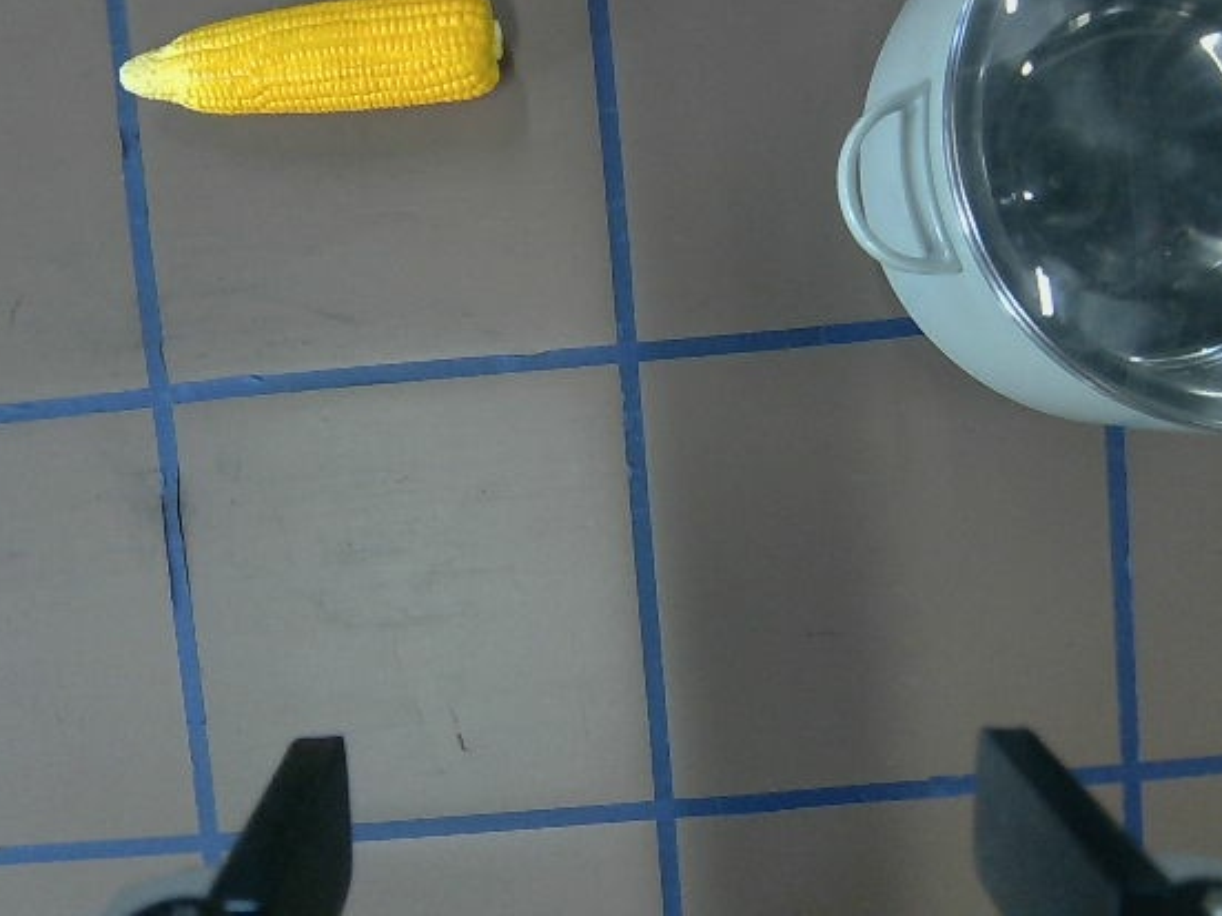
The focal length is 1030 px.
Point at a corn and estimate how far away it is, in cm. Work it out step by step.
Position in the image: (426, 45)
Endpoints: (120, 80), (502, 38)
Span in the image = sqrt((502 - 120)**2 + (80 - 38)**2) = 384 px
Physical span ~ 18.3 cm
Distance = focal length * physical span / span in the image = 1030 * 18.3 / 384 = 49.1 cm
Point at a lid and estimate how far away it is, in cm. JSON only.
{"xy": [1112, 178], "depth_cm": 45.2}
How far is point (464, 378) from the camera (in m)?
0.52
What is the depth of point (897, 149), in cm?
39.8
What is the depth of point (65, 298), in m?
0.52
